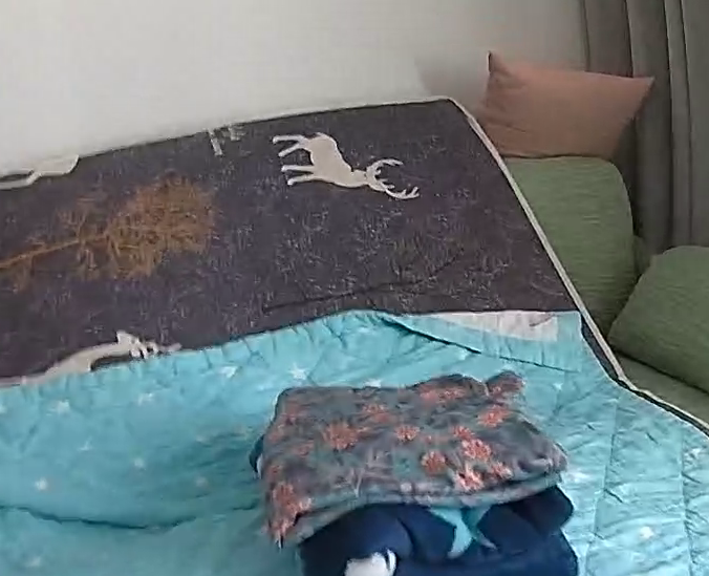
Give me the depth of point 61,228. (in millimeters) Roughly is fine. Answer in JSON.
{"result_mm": 1042}
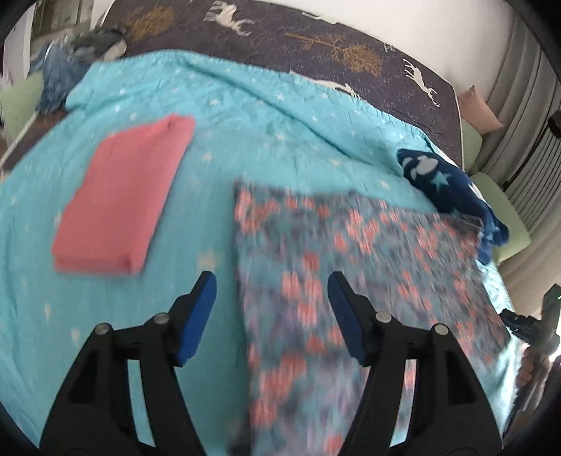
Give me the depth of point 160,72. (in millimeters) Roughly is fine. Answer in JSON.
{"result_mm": 498}
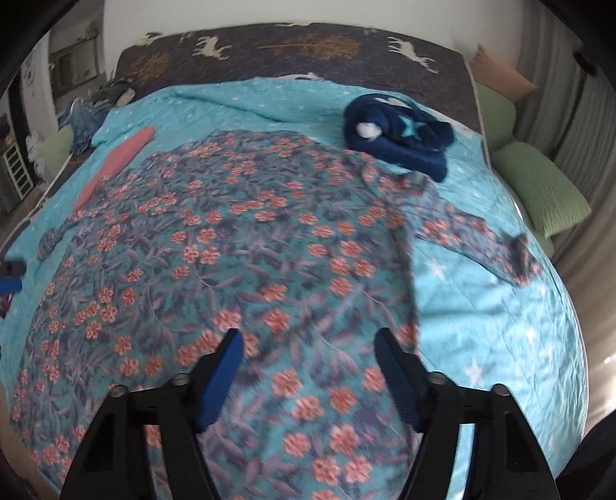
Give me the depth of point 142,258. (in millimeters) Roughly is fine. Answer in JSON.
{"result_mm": 186}
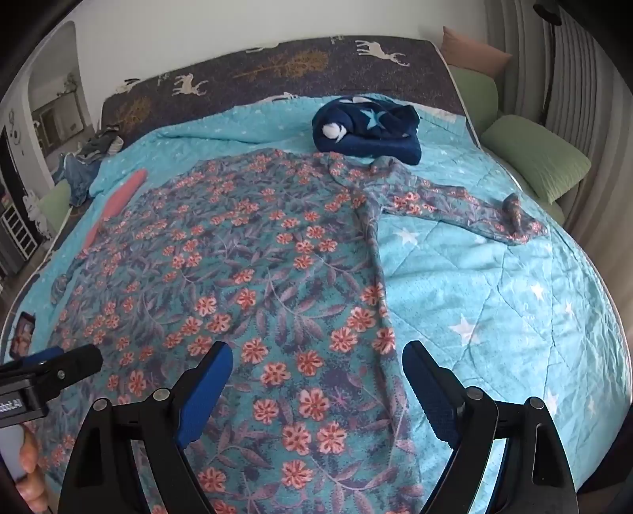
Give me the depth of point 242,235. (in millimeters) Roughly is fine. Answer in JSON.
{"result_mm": 241}
